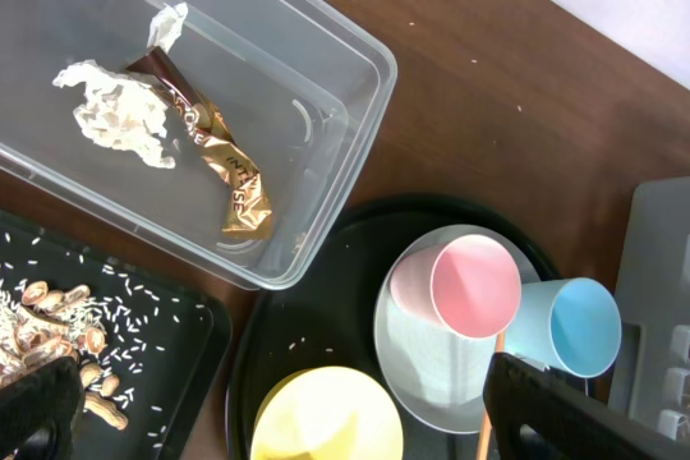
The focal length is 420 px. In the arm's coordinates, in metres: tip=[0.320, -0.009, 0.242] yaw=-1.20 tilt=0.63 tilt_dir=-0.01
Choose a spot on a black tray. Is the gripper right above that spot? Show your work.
Black tray: pixel (174, 382)
Spot straight below the gripper: (203, 308)
Gap right in the picture ≈ -0.021 m
Gap up in the picture ≈ -0.059 m
Picture right, in the arm's axes = (cos(yaw), sin(yaw)) = (cos(-1.20), sin(-1.20)) = (0.362, -0.932)
Picture up, in the arm's axes = (-sin(yaw), cos(yaw)) = (0.932, 0.362)
Move = gap right × picture right + gap up × picture up = -0.021 × (0.362, -0.932) + (-0.059) × (0.932, 0.362) = (-0.063, -0.002) m
Goal = tip + move = (0.320, -0.009) + (-0.063, -0.002) = (0.257, -0.011) m
Distance to move = √((-0.063)² + (-0.002)²) = 0.063 m
Lined up (within 0.02 m)? 0.063 ≥ 0.02, so no
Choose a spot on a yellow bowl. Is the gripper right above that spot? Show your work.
Yellow bowl: pixel (327, 414)
Spot straight below the gripper: (203, 308)
Gap right in the picture ≈ 0.106 m
Gap up in the picture ≈ -0.091 m
Picture right, in the arm's axes = (cos(yaw), sin(yaw)) = (cos(-1.20), sin(-1.20)) = (0.362, -0.932)
Picture up, in the arm's axes = (-sin(yaw), cos(yaw)) = (0.932, 0.362)
Move = gap right × picture right + gap up × picture up = 0.106 × (0.362, -0.932) + (-0.091) × (0.932, 0.362) = (-0.046, -0.132) m
Goal = tip + move = (0.320, -0.009) + (-0.046, -0.132) = (0.274, -0.141) m
Distance to move = √((-0.046)² + (-0.132)²) = 0.140 m
Lined up (within 0.02 m)? 0.140 ≥ 0.02, so no
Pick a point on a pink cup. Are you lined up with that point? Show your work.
Pink cup: pixel (455, 283)
Spot straight below the gripper: (203, 308)
Gap right in the picture ≈ 0.188 m
Gap up in the picture ≈ 0.022 m
Picture right, in the arm's axes = (cos(yaw), sin(yaw)) = (cos(-1.20), sin(-1.20)) = (0.362, -0.932)
Picture up, in the arm's axes = (-sin(yaw), cos(yaw)) = (0.932, 0.362)
Move = gap right × picture right + gap up × picture up = 0.188 × (0.362, -0.932) + 0.022 × (0.932, 0.362) = (0.089, -0.167) m
Goal = tip + move = (0.320, -0.009) + (0.089, -0.167) = (0.409, -0.176) m
Distance to move = √(0.089² + (-0.167)²) = 0.189 m
Lined up (within 0.02 m)? 0.189 ≥ 0.02, so no
